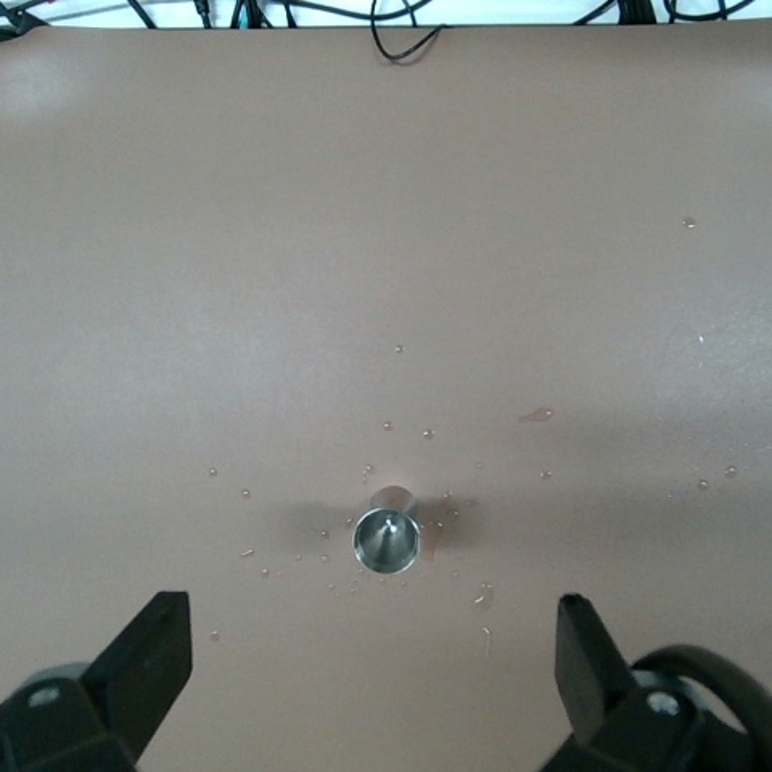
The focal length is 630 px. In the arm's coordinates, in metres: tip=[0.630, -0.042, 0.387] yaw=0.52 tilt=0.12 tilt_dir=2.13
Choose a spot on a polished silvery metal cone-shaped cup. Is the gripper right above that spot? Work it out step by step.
Polished silvery metal cone-shaped cup: at (388, 539)
Where the gripper would land: (405, 476)
Error right in the picture ~ -0.010 m
Error up in the picture ~ -0.034 m
Picture right, in the arm's axes = (cos(yaw), sin(yaw)) = (cos(0.52), sin(0.52)) = (0.868, 0.497)
Picture up, in the arm's axes = (-sin(yaw), cos(yaw)) = (-0.497, 0.868)
Move = error right * picture right + error up * picture up = -0.010 * (0.868, 0.497) + (-0.034) * (-0.497, 0.868) = (0.008, -0.034) m
Target = tip + move = (0.630, -0.042) + (0.008, -0.034) = (0.638, -0.076) m
Length of the move = sqrt(0.008**2 + (-0.034)**2) = 0.035 m
Lined up (within 0.02 m)? 0.035 >= 0.02, so no
